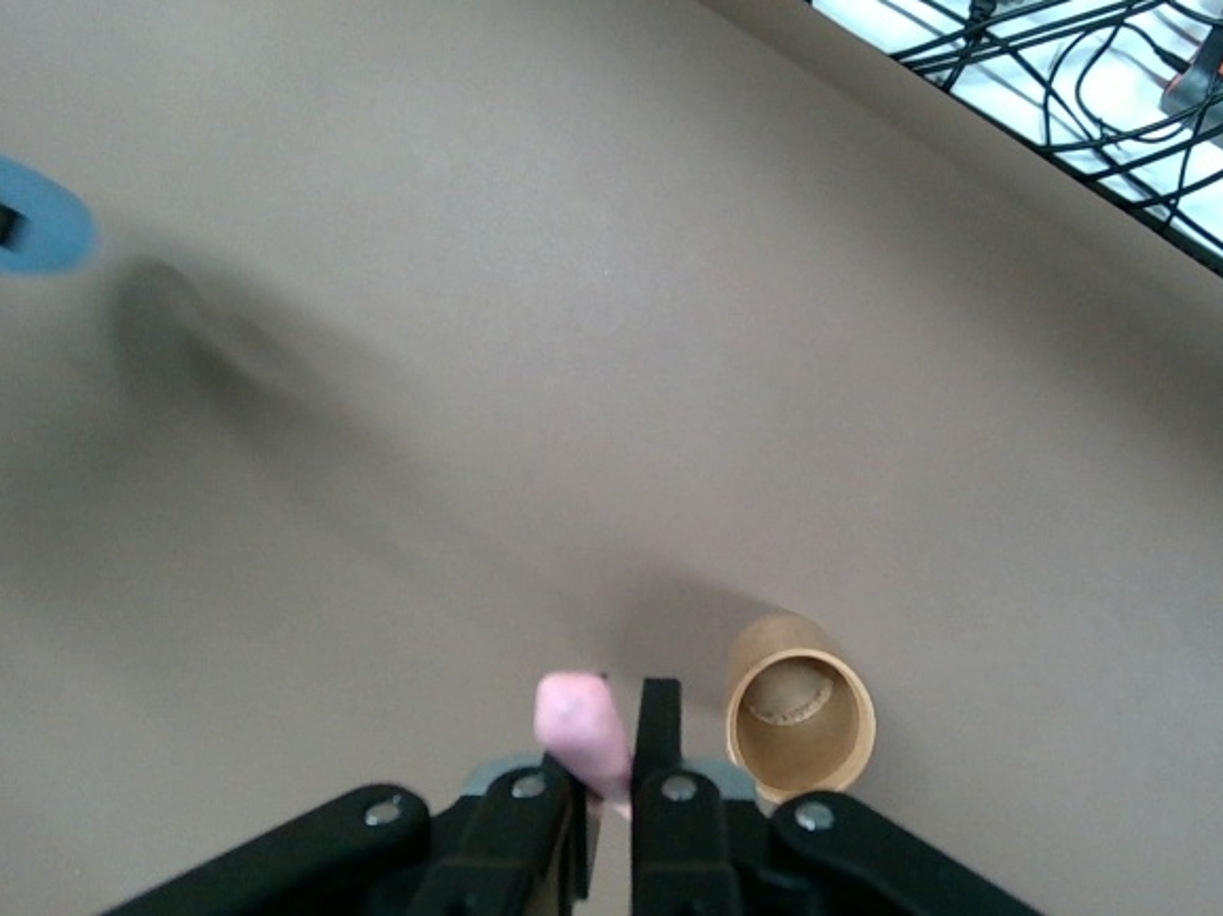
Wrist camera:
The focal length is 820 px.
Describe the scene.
A black gripper holds a pink object above a plain greyish-beige surface, with an open, round wooden-looking container next to it. Part of a blue object shows at the left edge. Black cables lie over a bright white area in the top right corner.

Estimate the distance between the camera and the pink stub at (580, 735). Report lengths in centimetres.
about 12.2cm

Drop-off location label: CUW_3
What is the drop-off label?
CUW_3

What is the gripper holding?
It is holding a small pink object with a rounded end between its black fingers.

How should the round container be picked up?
Grip it gently by its outer sides or rim and keep it upright so it doesn't tip over.

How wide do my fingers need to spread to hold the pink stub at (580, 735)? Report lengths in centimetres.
about 1.4cm

